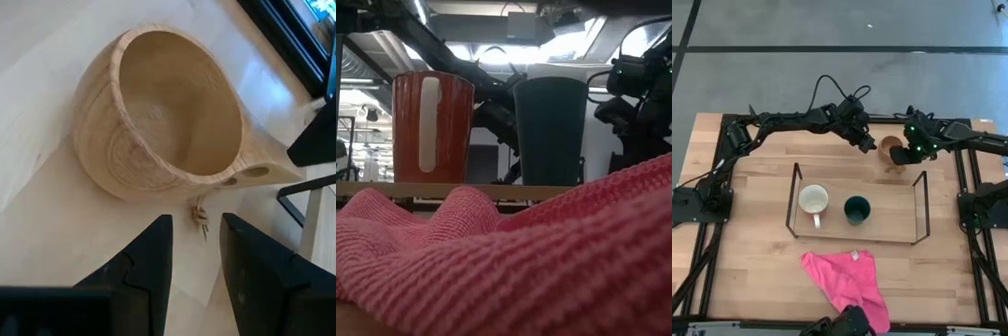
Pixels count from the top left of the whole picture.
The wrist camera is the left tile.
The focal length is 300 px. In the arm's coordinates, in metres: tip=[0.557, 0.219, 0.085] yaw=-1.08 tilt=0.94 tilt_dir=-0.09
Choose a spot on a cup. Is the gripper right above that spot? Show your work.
Cup: at (161, 111)
Spot straight below the gripper: (97, 249)
Offset right in the image ≈ 0.032 m
Offset up in the image ≈ 0.093 m
Image right, in the arm's axes = (cos(yaw), sin(yaw)) = (cos(-1.08), sin(-1.08)) = (0.471, -0.882)
Image up, in the arm's axes = (-sin(yaw), cos(yaw)) = (0.882, 0.471)
Move = offset right * image right + offset up * image up = 0.032 * (0.471, -0.882) + 0.093 * (0.882, 0.471) = (0.097, 0.016) m
New position = tip + move = (0.557, 0.219) + (0.097, 0.016) = (0.654, 0.235) m
Length of the move = sqrt(0.097^2 + 0.016^2) = 0.098 m
Lined up (within 0.02 m)? 0.098 >= 0.02, so no
